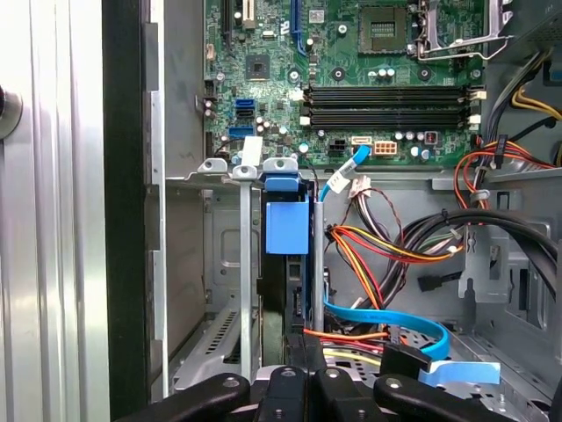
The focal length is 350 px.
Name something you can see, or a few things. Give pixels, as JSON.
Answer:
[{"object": "light blue flat cable", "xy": [387, 316]}]

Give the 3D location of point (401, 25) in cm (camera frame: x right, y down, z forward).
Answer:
(10.6, -16.7, 30.3)

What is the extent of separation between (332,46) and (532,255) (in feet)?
0.750

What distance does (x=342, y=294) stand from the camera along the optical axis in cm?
33.0

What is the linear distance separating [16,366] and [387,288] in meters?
0.382

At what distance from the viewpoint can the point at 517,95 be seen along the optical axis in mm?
277

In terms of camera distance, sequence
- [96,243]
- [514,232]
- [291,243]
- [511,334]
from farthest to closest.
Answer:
[96,243] → [511,334] → [514,232] → [291,243]

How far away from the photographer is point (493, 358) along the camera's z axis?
268mm

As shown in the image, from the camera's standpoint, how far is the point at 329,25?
308 mm

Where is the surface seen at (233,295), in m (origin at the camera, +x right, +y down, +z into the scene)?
(-0.046, 0.077, 0.336)

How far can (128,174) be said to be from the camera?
163 millimetres

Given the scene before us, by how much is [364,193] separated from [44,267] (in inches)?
12.90

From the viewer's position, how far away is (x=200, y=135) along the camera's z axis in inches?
12.29

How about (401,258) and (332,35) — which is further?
(332,35)

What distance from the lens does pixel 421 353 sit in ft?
0.417

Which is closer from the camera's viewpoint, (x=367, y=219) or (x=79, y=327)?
(x=367, y=219)

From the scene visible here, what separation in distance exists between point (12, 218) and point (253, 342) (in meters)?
0.315

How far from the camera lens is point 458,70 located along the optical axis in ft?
0.993
